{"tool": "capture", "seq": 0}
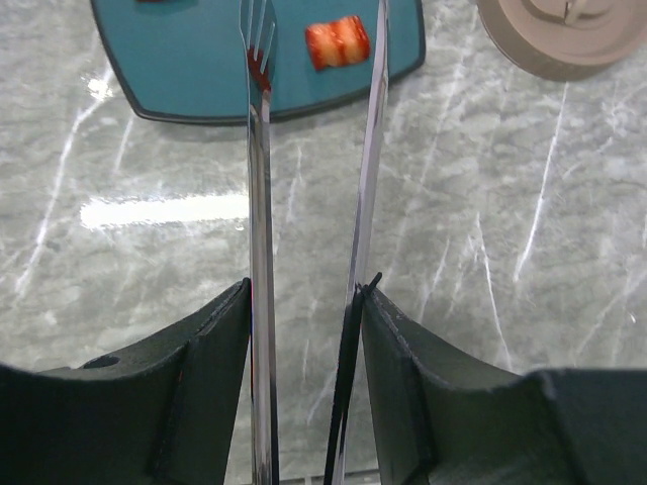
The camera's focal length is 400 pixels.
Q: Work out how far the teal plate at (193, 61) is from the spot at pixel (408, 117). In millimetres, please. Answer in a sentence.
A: The direct distance between the teal plate at (193, 61) and the spot at pixel (408, 117) works out to 133 mm.
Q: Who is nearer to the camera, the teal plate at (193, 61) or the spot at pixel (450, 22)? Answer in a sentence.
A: Between the teal plate at (193, 61) and the spot at pixel (450, 22), the one more in the foreground is the teal plate at (193, 61).
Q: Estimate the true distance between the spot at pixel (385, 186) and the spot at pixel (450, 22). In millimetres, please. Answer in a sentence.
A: In the real scene, the spot at pixel (385, 186) and the spot at pixel (450, 22) are separated by 119 mm, point to point.
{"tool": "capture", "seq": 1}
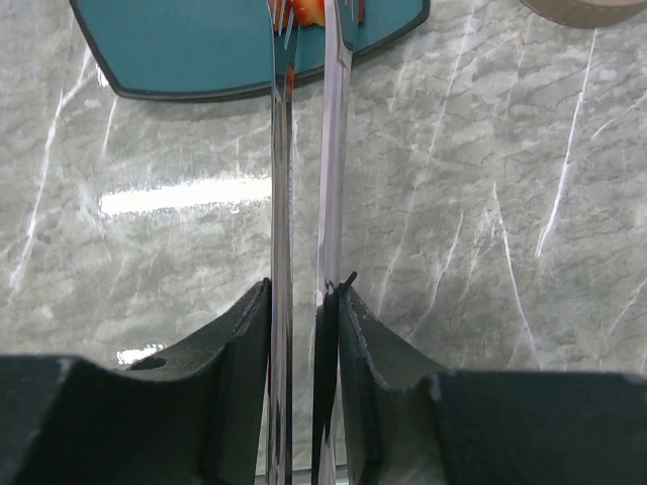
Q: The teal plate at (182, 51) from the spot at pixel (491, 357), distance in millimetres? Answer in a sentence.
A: Measured in 3D, the distance from the teal plate at (182, 51) to the spot at pixel (491, 357) is 238 mm.
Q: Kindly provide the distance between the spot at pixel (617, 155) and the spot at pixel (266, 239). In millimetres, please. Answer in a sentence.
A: Between the spot at pixel (617, 155) and the spot at pixel (266, 239), the distance is 210 mm.
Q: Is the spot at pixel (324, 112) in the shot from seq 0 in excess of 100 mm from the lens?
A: Yes.
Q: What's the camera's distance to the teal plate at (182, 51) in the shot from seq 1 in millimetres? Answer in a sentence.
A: The picture puts the teal plate at (182, 51) in the shot from seq 1 at a depth of 204 mm.
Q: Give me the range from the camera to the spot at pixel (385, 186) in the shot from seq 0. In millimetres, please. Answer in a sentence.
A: Relative to the camera, the spot at pixel (385, 186) in the shot from seq 0 sits at a depth of 246 mm.
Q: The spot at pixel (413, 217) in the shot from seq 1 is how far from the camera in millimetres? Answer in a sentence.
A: The distance from the camera to the spot at pixel (413, 217) in the shot from seq 1 is 225 mm.
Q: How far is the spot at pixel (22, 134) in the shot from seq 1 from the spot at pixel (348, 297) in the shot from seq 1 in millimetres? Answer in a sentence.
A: The vector from the spot at pixel (22, 134) in the shot from seq 1 to the spot at pixel (348, 297) in the shot from seq 1 has a length of 212 mm.
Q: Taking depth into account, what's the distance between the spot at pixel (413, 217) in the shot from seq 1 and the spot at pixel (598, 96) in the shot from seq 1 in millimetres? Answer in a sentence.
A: distance from the spot at pixel (413, 217) in the shot from seq 1 to the spot at pixel (598, 96) in the shot from seq 1 is roughly 132 mm
